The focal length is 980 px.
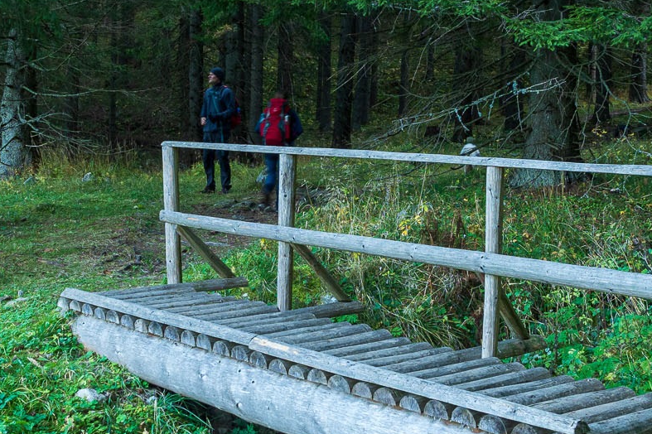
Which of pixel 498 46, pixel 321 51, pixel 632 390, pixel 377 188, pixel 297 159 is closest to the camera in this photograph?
pixel 632 390

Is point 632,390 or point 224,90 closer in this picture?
point 632,390

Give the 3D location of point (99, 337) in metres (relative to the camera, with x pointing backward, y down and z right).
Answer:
(-7.12, 0.88, -1.66)

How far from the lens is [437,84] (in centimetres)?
1300

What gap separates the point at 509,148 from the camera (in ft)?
38.4

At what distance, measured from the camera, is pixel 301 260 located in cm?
884

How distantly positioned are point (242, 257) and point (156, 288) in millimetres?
1802

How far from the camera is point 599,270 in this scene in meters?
4.97

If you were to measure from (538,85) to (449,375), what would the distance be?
582 centimetres

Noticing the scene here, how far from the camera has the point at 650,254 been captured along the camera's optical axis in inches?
306

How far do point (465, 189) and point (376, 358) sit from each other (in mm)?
4767

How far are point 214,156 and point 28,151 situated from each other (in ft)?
17.6

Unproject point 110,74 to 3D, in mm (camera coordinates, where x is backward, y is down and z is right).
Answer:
(-23021, -3339, -5074)

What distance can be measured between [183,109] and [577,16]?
1876 cm

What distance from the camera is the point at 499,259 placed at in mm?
5524

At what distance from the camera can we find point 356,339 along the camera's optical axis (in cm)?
628

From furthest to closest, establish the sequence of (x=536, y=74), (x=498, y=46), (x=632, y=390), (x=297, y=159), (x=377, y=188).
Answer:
(x=297, y=159), (x=498, y=46), (x=536, y=74), (x=377, y=188), (x=632, y=390)

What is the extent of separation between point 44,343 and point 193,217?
1472 millimetres

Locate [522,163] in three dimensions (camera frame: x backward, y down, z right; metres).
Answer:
(-5.38, -0.29, 1.06)

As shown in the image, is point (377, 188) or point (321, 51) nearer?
point (377, 188)

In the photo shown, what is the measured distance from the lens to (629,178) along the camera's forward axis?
430 inches

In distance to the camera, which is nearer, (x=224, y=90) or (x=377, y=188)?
(x=377, y=188)

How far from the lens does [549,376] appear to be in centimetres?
552
